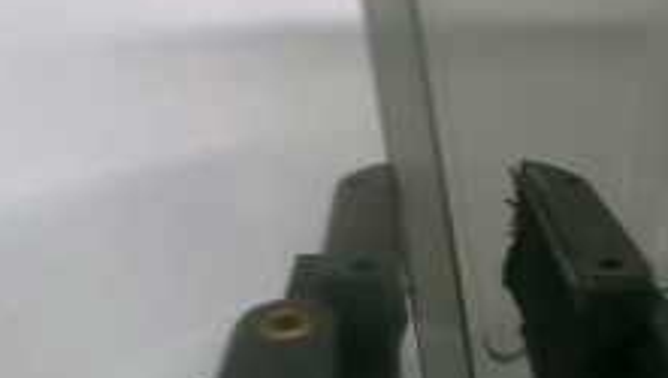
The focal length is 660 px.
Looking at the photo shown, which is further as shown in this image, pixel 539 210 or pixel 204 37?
pixel 204 37

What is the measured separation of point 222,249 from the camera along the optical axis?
0.133 metres

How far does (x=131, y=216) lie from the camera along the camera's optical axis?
0.128m

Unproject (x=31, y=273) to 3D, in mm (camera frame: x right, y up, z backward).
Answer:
(-51, -14, -116)

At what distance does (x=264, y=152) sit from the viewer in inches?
5.85

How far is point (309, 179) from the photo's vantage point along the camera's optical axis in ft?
0.491

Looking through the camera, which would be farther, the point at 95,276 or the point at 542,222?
the point at 95,276

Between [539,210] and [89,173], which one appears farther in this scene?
[89,173]

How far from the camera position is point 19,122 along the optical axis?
5.08 inches

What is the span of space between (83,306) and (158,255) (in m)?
0.016

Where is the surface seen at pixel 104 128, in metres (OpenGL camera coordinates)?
(-0.046, 0.012, -0.135)

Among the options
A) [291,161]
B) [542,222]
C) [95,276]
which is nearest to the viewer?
[542,222]

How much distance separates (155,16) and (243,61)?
0.072 feet

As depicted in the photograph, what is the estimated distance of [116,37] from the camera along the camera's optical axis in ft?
0.485

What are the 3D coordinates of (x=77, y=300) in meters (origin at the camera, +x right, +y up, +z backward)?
(-0.044, -0.019, -0.117)

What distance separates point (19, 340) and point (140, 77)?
0.060 m

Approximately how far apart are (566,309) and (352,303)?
0.025 m

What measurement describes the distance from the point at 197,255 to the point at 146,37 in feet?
0.177

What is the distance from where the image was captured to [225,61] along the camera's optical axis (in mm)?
157

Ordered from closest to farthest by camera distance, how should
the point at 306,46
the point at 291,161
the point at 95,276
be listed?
the point at 95,276 < the point at 291,161 < the point at 306,46

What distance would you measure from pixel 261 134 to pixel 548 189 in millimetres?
75

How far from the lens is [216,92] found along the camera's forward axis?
151 mm

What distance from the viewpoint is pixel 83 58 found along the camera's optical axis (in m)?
0.142
